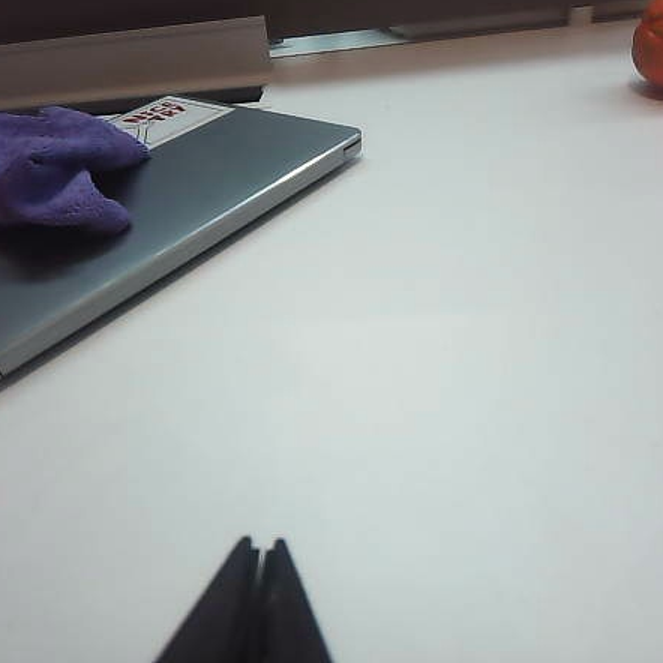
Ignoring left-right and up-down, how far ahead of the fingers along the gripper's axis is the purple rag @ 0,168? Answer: Estimated 11.3 in.
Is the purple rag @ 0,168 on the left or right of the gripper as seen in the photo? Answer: Left, I think.
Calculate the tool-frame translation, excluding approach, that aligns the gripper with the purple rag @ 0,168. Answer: Shift 6.8 in left and 2.0 in down.
